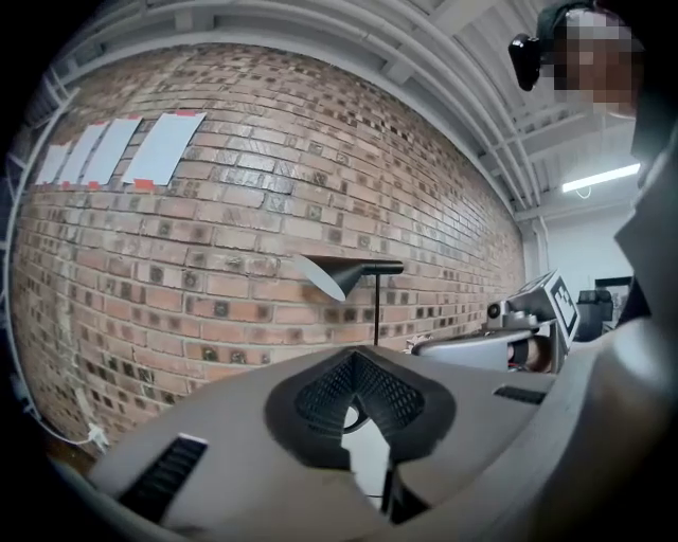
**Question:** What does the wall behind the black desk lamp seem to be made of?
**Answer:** Brick

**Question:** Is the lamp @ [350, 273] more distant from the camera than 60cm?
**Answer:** No.

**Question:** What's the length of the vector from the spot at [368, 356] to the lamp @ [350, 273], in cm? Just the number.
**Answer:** 27.0

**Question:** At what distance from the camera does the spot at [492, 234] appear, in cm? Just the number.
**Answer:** 115.5

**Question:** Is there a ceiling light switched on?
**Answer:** Yes, it is on.

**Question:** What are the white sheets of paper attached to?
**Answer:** The white sheets are taped to the brick wall.

